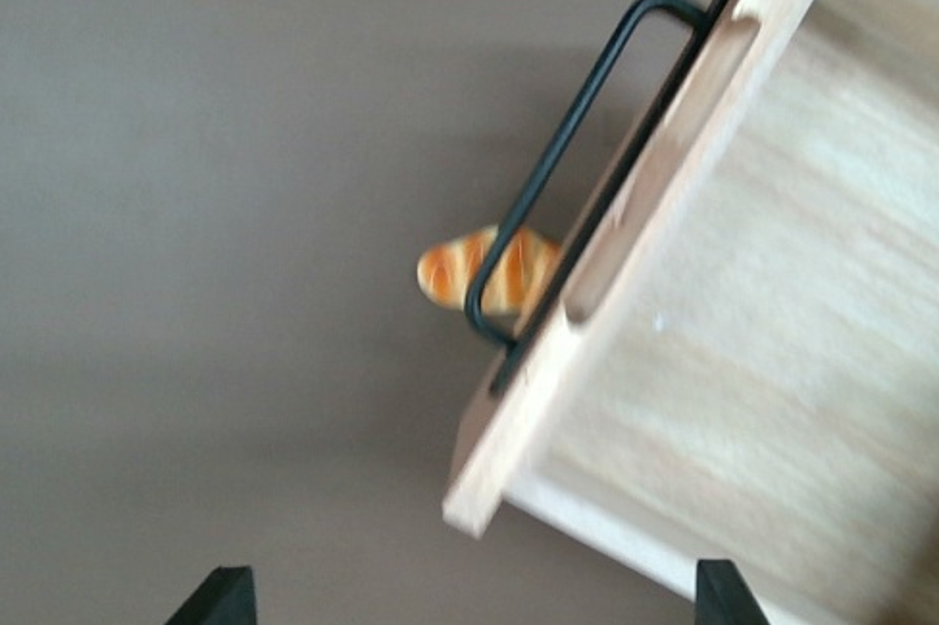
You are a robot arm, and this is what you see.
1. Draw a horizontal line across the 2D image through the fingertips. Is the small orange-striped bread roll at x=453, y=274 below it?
no
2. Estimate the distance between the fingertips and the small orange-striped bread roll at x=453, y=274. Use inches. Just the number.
15
